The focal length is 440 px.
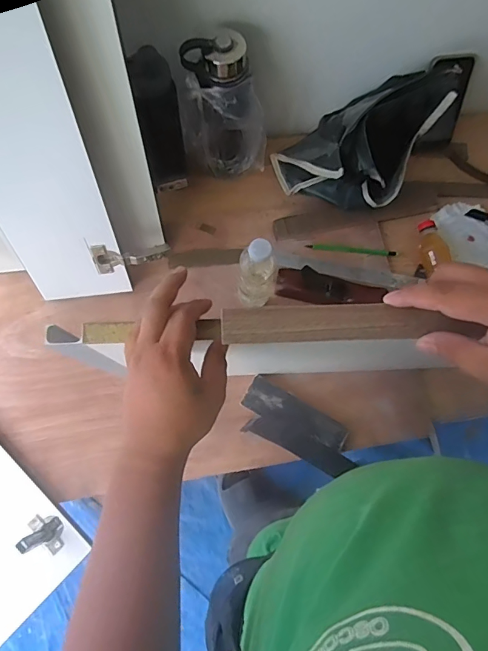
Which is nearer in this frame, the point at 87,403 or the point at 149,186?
the point at 149,186

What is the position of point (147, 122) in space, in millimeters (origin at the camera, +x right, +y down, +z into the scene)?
(-150, -315, 692)

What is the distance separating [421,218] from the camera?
2.781 feet

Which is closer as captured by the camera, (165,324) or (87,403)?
(165,324)

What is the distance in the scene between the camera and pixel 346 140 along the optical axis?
68.6 cm

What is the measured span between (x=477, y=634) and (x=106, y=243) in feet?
2.06

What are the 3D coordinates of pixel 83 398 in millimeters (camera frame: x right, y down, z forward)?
(-267, 122, 738)

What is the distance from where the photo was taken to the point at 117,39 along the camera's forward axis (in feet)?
1.61

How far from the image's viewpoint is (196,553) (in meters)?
1.24

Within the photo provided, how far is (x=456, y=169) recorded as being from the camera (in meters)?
0.89

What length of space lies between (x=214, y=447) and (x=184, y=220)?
407mm

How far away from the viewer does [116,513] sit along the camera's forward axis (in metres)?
0.34

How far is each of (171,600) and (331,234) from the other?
0.65 m

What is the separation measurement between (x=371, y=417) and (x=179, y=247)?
0.45m

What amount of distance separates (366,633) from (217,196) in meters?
0.76

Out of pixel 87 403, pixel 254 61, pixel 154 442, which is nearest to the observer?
pixel 154 442

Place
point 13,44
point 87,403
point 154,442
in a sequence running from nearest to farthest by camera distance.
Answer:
point 154,442 < point 13,44 < point 87,403

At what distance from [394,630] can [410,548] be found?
0.191ft

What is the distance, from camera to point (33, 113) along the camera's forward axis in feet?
1.65

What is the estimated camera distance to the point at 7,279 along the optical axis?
801 mm

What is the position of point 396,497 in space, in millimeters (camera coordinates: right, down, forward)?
(107, 121, 311)

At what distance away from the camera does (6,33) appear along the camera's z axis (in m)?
0.44
